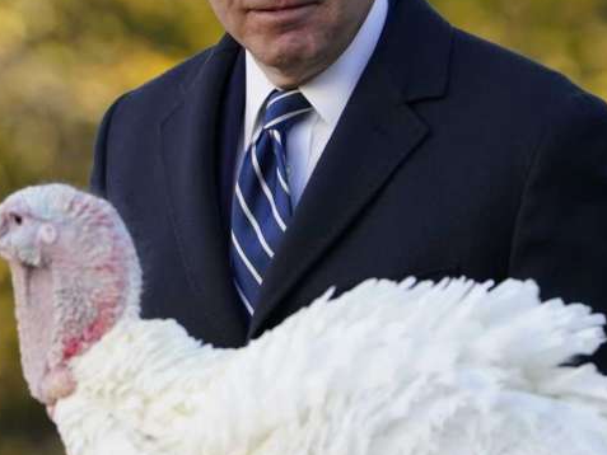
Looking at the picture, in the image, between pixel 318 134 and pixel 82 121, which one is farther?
pixel 82 121

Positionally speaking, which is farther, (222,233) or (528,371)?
(222,233)

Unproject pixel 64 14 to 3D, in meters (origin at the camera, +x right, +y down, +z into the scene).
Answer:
(-1.77, -1.58, 34.85)

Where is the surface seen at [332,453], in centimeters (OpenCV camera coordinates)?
(4, 28, 577)

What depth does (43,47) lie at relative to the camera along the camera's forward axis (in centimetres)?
3460

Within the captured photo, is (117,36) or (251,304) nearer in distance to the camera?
(251,304)

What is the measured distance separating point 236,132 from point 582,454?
1667mm

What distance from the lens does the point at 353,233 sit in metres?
6.64

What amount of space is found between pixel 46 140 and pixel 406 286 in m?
28.4

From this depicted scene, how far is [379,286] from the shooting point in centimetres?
613

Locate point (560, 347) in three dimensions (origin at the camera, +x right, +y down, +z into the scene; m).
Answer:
(0.32, 0.15, 5.88)

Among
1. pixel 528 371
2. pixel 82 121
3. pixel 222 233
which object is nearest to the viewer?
pixel 528 371

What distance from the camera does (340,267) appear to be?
662 cm

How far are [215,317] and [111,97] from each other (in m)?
24.7

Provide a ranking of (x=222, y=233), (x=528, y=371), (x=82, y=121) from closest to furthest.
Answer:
(x=528, y=371) < (x=222, y=233) < (x=82, y=121)

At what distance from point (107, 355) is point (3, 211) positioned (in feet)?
1.10

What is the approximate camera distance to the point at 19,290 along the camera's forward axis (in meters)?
6.76

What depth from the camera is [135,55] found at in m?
32.4

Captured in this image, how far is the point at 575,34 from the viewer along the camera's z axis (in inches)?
1085

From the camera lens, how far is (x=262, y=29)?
665 centimetres

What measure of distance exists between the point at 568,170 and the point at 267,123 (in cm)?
71

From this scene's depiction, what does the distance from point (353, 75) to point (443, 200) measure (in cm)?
41

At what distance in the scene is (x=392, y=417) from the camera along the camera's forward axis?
576 cm
